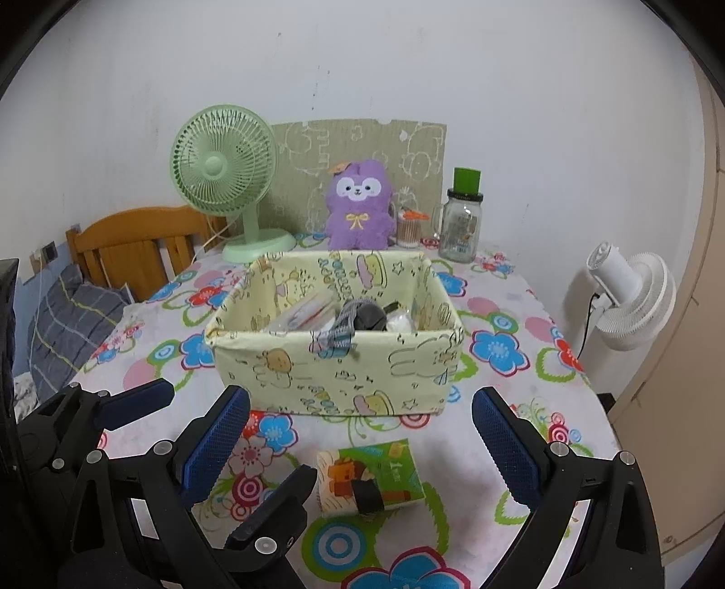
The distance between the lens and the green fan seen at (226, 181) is 16.2 in.
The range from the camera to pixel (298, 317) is 9.7 in.
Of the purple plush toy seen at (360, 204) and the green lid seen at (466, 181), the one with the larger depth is the purple plush toy.
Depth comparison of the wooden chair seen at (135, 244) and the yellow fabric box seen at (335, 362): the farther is the wooden chair.
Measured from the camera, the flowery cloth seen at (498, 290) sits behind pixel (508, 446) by 14.5 in.
